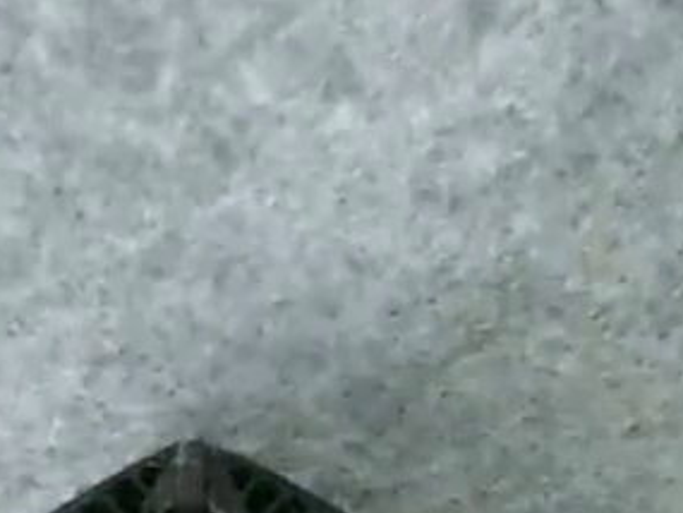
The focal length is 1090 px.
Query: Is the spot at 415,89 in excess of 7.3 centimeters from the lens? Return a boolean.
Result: true
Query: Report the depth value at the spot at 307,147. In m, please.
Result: Looks like 0.112 meters.
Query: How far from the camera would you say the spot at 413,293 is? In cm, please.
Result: Estimated at 11.7 centimeters.
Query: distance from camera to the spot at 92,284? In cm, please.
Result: 11.3 centimeters from the camera.
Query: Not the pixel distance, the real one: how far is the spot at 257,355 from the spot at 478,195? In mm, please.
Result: Approximately 29 millimeters.
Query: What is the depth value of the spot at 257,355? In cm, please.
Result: That's 11.7 centimeters.
